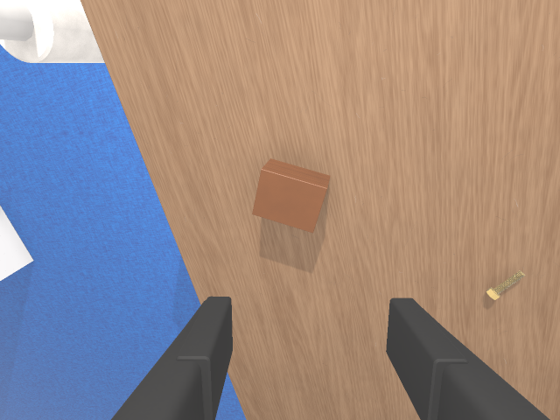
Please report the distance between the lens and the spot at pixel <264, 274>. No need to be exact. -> 45 centimeters.
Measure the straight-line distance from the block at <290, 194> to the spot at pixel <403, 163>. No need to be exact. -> 13 centimeters.
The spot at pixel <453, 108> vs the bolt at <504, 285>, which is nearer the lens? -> The spot at pixel <453, 108>.
